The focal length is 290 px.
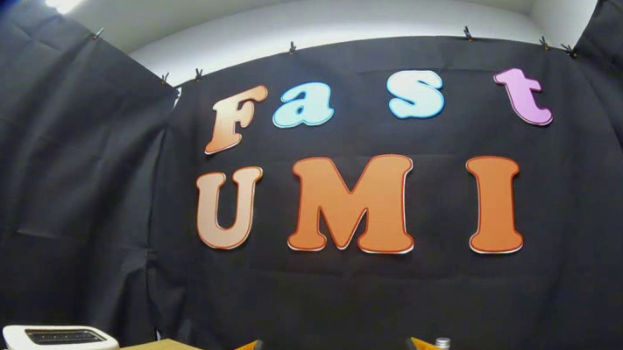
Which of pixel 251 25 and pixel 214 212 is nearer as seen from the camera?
pixel 214 212

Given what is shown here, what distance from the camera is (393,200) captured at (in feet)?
2.568

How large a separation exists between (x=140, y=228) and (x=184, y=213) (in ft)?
0.755

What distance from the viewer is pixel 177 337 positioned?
0.917 m

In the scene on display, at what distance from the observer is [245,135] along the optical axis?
1.109 meters

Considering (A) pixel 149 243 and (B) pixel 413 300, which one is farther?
(A) pixel 149 243

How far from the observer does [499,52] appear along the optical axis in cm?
89.4

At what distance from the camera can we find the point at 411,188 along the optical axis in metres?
0.783

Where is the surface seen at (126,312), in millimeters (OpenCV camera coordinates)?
(-782, 586, 866)

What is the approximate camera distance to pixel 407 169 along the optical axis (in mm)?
808

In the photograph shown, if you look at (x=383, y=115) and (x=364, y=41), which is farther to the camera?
(x=364, y=41)

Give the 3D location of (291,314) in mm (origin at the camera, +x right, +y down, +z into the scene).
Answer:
(-68, 468, 755)

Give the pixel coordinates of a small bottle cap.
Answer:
(442, 343)

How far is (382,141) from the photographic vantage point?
88.2cm

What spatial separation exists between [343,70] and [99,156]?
1.064 metres

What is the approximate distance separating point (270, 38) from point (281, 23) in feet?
0.569

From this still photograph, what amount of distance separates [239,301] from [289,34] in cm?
148.3

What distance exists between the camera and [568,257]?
53.7 centimetres
